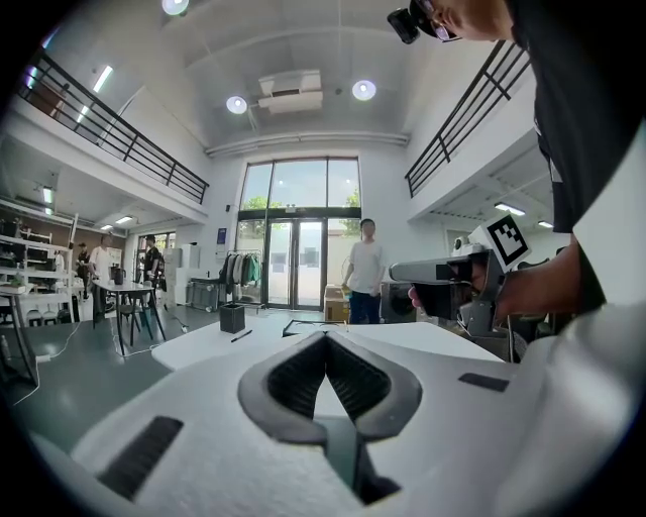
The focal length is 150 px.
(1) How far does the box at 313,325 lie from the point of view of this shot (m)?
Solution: Maybe 0.619 metres.
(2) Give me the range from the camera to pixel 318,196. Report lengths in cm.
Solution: Close to 419.8 centimetres.
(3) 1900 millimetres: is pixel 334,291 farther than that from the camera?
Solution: Yes.
